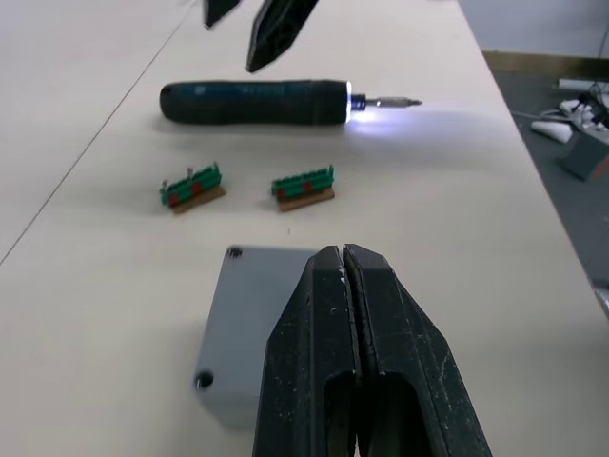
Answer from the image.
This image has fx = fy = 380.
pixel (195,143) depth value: 35 cm
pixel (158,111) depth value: 38 cm
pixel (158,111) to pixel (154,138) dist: 5 cm
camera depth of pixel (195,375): 15 cm
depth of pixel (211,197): 30 cm
